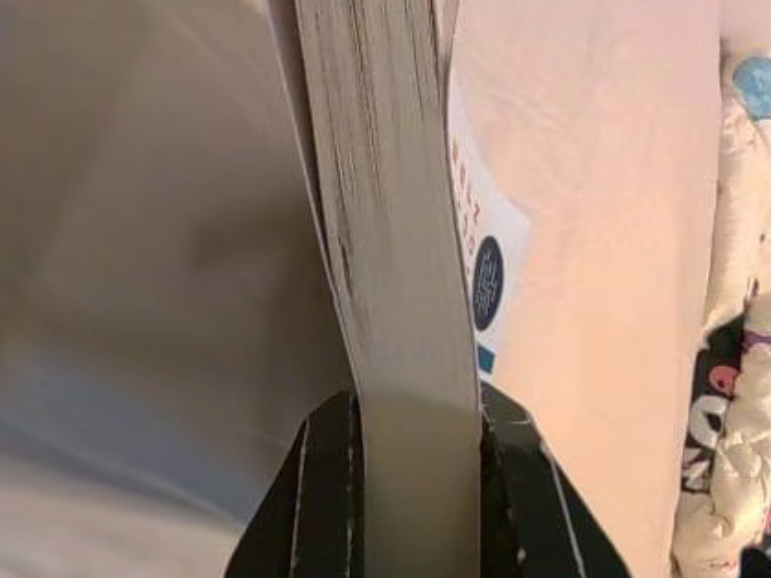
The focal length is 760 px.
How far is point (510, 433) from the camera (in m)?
0.085
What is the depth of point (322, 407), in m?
0.090
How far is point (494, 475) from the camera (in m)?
0.081
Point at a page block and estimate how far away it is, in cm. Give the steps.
Pixel: (396, 321)
Endpoints: (347, 340), (470, 329)
Span in pixels = sqrt((470 - 347)^2 + (340 - 329)^2) = 123 px
Physical span ≈ 1.4 cm
Depth = focal length * physical span / span in pixels = 760 * 1.4 / 123 = 8.7 cm
